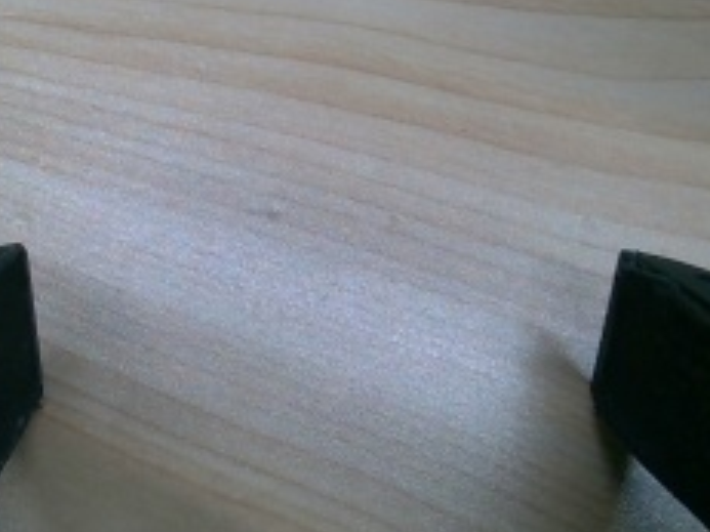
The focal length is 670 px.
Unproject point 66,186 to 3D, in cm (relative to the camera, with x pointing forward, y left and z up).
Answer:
(10.9, 5.0, 1.4)

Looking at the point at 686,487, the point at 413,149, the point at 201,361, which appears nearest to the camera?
the point at 686,487

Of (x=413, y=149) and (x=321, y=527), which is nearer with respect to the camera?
(x=321, y=527)

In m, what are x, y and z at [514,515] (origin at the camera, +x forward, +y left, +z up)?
(0.096, -0.022, -0.034)

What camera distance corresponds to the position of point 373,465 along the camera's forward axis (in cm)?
9.6

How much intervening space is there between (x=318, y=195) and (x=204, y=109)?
27 millimetres

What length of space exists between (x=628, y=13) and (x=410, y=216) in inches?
2.69

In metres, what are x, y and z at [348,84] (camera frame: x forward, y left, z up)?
(0.127, 0.002, 0.034)

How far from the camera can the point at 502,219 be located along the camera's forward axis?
11.7 cm

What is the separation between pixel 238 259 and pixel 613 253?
6.2 cm

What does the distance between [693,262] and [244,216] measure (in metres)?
0.07

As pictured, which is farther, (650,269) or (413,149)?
(413,149)

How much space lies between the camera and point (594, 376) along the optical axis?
105mm

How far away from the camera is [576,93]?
13.2 centimetres

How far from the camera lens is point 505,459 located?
3.91 inches

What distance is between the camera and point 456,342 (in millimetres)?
106

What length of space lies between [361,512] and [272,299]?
34mm

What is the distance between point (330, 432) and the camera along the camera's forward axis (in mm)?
97

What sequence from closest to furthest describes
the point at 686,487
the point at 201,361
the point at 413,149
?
the point at 686,487 < the point at 201,361 < the point at 413,149

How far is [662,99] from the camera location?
134 millimetres

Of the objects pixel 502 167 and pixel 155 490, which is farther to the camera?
pixel 502 167

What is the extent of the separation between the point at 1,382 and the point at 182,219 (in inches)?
1.69

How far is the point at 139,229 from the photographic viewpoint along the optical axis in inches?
4.24
